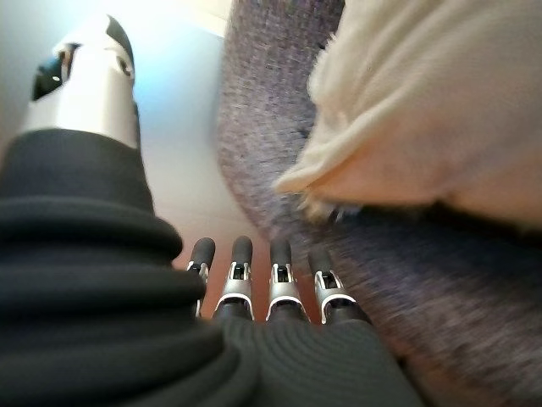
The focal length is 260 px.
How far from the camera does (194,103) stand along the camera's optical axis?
527 millimetres

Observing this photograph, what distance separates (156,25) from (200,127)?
0.198m

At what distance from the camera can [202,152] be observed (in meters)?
0.545

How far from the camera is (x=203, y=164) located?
1.804ft

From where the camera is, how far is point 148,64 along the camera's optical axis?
20.15 inches

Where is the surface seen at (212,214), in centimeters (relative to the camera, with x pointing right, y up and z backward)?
(-8.7, -5.6, -57.0)

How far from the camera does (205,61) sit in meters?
0.516

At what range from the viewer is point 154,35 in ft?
1.657

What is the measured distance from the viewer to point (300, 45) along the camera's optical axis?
0.422 m

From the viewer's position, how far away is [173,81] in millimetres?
519

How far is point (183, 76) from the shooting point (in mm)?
519

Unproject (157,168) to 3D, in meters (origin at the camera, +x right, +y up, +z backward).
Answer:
(-0.196, 0.041, -0.545)

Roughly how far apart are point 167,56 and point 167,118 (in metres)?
0.114

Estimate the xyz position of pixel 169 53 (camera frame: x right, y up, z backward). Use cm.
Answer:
(-15.9, 25.7, -51.1)
